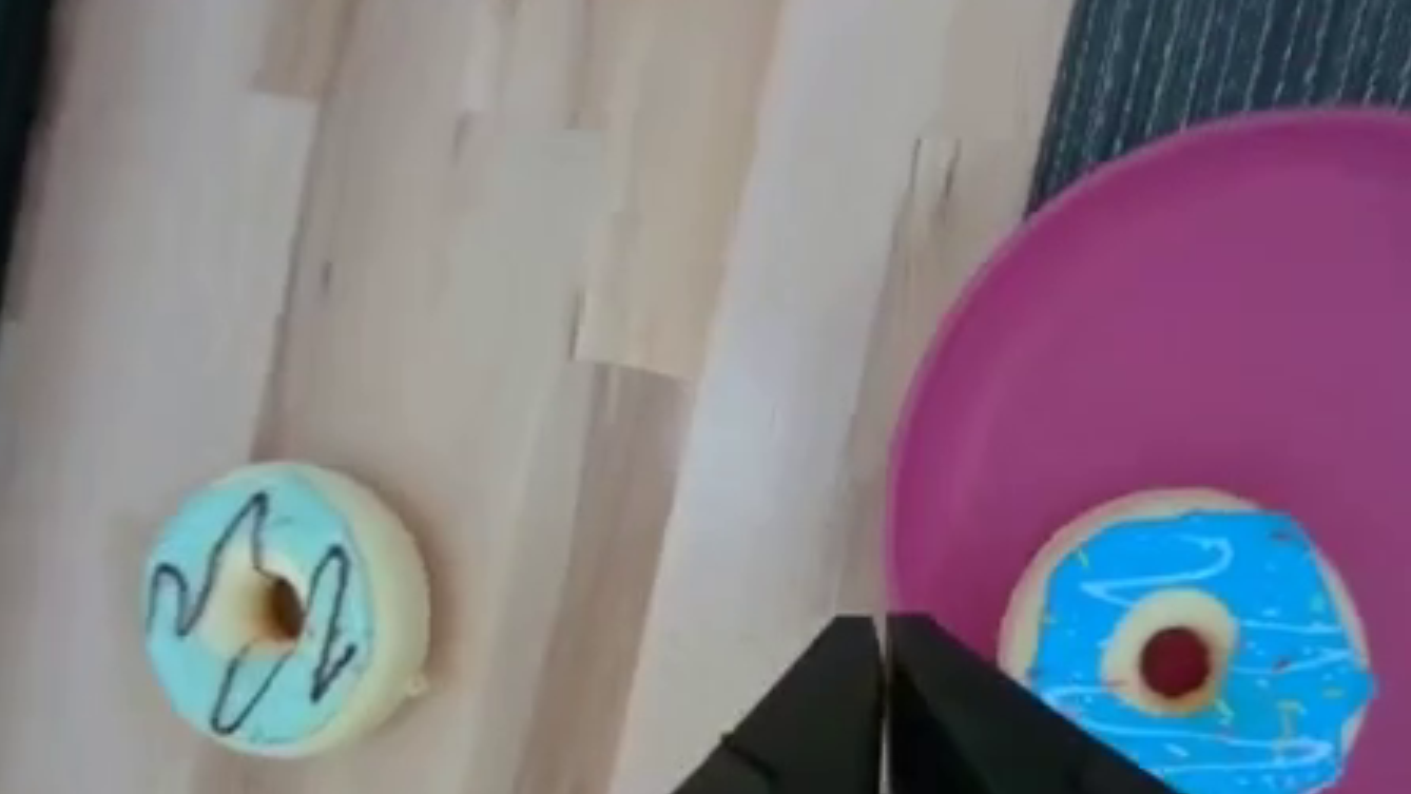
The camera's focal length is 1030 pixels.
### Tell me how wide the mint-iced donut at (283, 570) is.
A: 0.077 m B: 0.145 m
A: 0.077 m

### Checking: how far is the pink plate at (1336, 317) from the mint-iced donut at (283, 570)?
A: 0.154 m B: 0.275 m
B: 0.275 m

